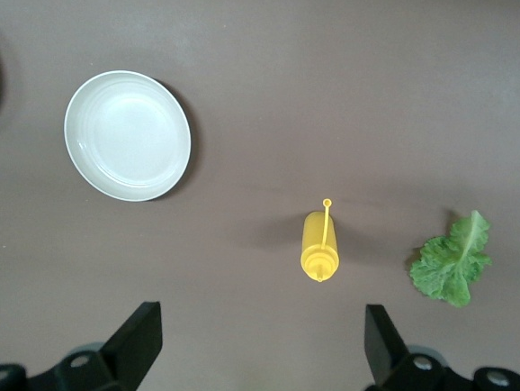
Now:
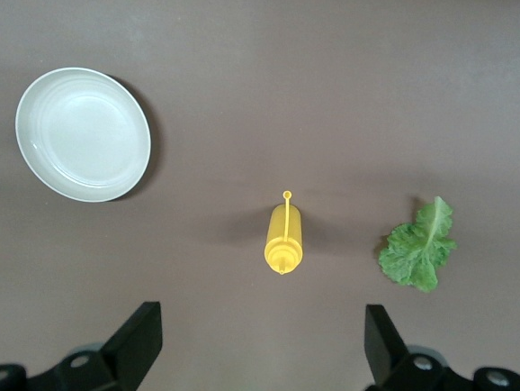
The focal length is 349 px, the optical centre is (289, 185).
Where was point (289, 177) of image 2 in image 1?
[324, 184]
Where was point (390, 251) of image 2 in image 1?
[423, 264]
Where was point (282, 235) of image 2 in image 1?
[319, 243]
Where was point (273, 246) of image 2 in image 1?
[311, 253]
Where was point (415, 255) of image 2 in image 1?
[448, 269]
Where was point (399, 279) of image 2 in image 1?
[430, 293]
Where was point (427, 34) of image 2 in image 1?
[471, 47]
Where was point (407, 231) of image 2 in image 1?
[441, 244]
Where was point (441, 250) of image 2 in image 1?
[474, 265]
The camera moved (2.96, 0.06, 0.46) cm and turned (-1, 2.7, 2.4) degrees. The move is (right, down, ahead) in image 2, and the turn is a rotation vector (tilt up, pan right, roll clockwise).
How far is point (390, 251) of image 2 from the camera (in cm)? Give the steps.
Same point in image 1: (423, 264)
Lens distortion: small
Corrected for the turn = (423, 264) rotated by (1, -2.7, -2.4) degrees = (407, 251)
Shift in x = 407 - 390 = 17 px
Pixels from centre = 407 - 289 = 118 px
Depth = (focal length * move right - pixels from centre * move ahead) / shift = (349 * 2.96 - 118 * 0.46) / 17 = (1033.04 - 54.28) / 17 = 978.76 / 17 = 57.6 cm
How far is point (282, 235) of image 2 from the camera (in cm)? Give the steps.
Same point in image 1: (319, 243)
Lens distortion: small
Corrected for the turn = (319, 243) rotated by (1, -2.7, -2.4) degrees = (305, 236)
Shift in x = 305 - 282 = 23 px
Pixels from centre = 305 - 289 = 16 px
Depth = (focal length * move right - pixels from centre * move ahead) / shift = (349 * 2.96 - 16 * 0.46) / 23 = (1033.04 - 7.36) / 23 = 1025.68 / 23 = 44.6 cm
